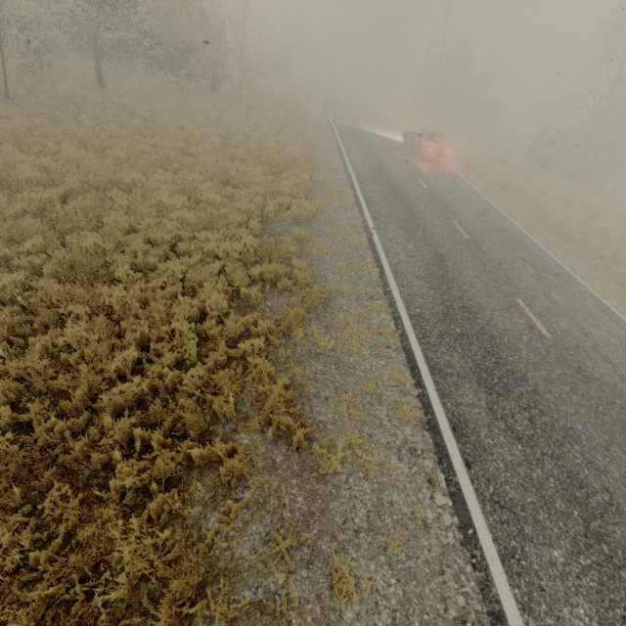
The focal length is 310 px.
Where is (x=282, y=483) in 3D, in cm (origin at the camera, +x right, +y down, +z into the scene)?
(-43, 237, 434)

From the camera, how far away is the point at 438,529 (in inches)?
167

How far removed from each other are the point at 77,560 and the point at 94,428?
1.70 metres

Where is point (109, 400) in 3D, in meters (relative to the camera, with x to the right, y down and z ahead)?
(-3.08, 1.32, 4.73)

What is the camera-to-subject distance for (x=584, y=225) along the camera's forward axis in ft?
50.1

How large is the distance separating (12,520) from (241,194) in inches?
395

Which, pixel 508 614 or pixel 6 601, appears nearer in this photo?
pixel 6 601

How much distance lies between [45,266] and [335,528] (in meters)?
7.17

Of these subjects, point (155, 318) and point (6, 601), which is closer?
point (6, 601)

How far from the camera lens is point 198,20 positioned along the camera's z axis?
21094 millimetres

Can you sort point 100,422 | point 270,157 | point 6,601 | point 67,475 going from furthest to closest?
point 270,157, point 100,422, point 67,475, point 6,601

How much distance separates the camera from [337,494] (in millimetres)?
4367

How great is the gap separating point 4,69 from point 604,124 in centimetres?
3307

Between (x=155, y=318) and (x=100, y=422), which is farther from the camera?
(x=155, y=318)

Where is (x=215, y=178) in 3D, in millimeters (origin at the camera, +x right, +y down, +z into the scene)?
(-3267, -4515, 10508)

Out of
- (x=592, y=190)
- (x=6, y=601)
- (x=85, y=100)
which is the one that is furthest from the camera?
(x=592, y=190)

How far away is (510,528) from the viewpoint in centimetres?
427

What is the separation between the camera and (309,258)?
29.2 ft

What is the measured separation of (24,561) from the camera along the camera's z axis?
340 centimetres

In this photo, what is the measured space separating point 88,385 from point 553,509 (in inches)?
281

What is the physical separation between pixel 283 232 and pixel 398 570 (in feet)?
27.8

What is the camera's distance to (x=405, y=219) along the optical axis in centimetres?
1180
